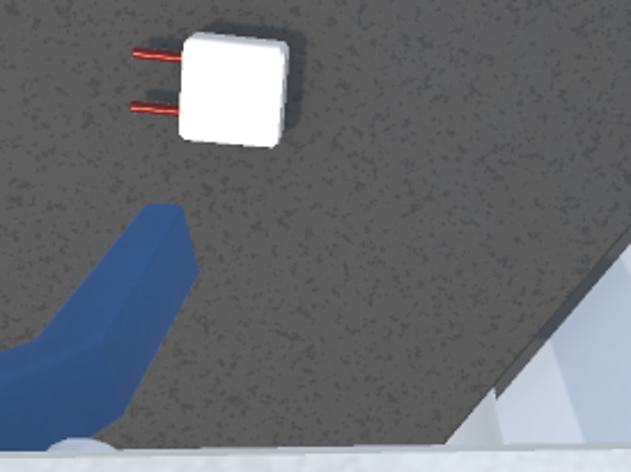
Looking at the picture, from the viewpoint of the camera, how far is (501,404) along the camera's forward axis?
1.208 metres

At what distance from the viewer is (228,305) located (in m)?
0.380

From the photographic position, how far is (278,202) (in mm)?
363

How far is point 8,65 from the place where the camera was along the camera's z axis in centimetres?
35.3

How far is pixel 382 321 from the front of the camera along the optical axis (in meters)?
0.378

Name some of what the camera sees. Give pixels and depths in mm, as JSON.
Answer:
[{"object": "plug", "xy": [226, 88], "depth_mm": 330}]
